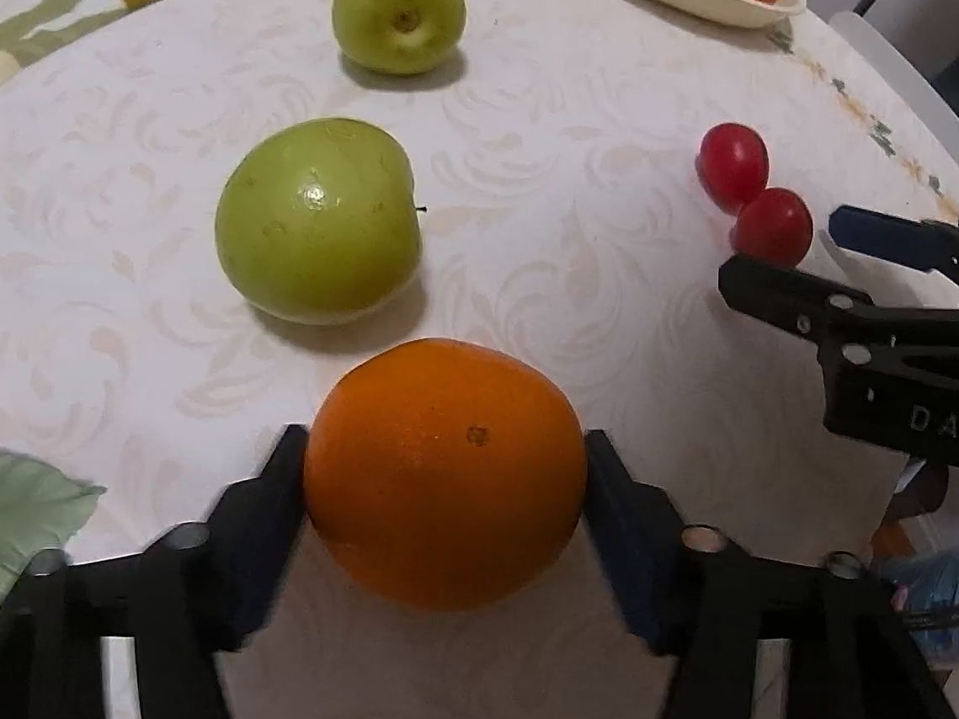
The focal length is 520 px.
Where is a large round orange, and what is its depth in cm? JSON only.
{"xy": [444, 478], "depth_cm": 8.4}
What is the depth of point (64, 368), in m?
0.13
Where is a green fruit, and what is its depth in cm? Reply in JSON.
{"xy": [317, 223], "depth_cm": 11.0}
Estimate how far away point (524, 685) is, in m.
0.10
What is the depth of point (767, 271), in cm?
13.7
